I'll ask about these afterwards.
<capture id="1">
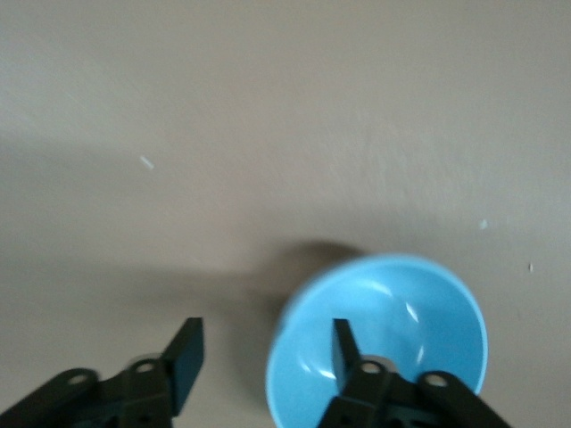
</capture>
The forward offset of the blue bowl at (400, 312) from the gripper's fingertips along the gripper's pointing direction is 64 mm.
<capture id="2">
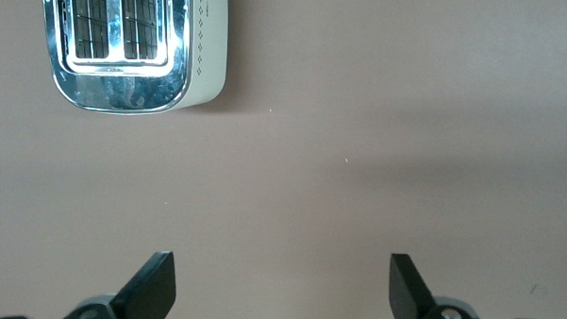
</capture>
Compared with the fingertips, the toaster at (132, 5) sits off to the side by 177 mm left.
